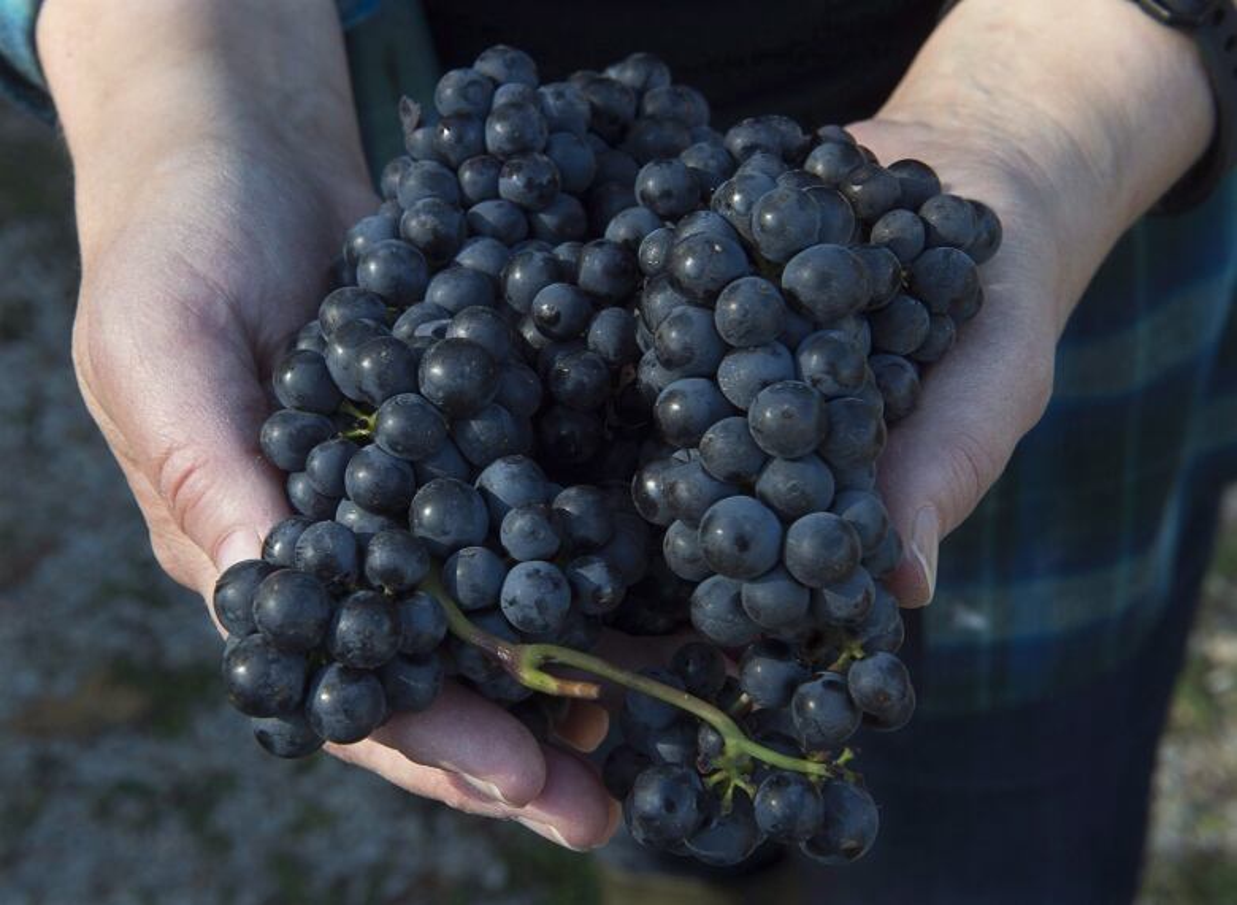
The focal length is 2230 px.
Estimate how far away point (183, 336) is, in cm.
51.3
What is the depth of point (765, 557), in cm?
45.0
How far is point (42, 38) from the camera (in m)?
0.61
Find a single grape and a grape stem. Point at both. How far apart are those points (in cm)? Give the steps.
Single grape: pixel (795, 487), depth ~ 45.0 cm
Grape stem: pixel (601, 668), depth ~ 46.2 cm
Offset in the image plane ~ 5.4 cm
Depth offset = 46.2 - 45.0 = 1.2 cm
Total distance = sqrt(offset in the image plane**2 + depth offset**2) = sqrt(5.4**2 + 1.2**2) = 5.5 cm
